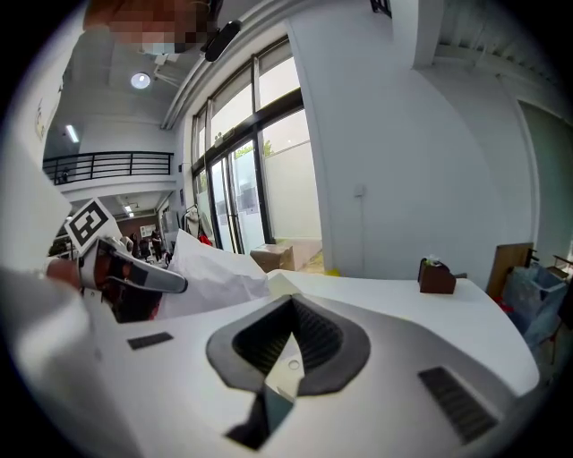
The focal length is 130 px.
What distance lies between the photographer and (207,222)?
102.66 inches

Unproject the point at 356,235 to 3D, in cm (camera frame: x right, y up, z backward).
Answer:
(57.0, -6.5, -109.0)

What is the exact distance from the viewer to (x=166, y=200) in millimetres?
3954

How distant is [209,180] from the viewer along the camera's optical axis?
250.2cm

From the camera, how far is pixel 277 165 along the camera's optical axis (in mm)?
1699

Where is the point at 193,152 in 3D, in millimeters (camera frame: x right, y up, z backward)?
(-2508, 1976, -2824)

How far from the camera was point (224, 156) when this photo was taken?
2.158m

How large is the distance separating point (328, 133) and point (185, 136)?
12.477 feet

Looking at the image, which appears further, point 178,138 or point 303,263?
point 178,138

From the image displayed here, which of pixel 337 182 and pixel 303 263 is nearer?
pixel 337 182

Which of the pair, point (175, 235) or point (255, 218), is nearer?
point (255, 218)

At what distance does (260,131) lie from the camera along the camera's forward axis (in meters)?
1.717

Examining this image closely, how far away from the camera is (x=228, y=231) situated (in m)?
2.487

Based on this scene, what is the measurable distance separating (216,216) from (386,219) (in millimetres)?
2877

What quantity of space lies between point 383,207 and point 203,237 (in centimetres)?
285.8

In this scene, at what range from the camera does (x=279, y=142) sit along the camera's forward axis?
1625 mm

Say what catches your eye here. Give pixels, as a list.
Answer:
- paper [210, 264]

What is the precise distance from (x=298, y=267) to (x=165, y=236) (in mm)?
3811
